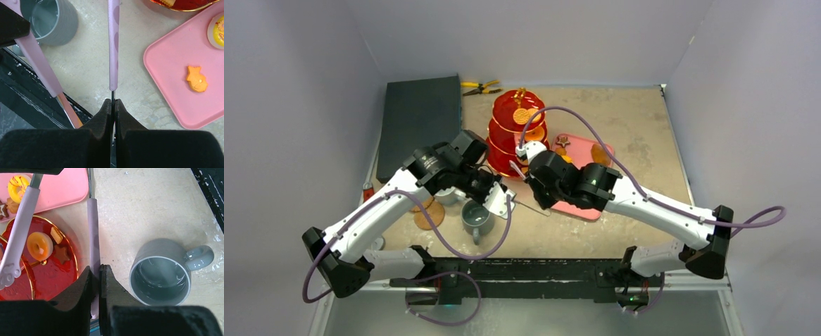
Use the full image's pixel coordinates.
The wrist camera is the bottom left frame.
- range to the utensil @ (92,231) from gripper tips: 0.03 m.
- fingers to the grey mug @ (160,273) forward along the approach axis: 0.10 m.
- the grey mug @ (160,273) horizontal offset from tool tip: Right 0.11 m.
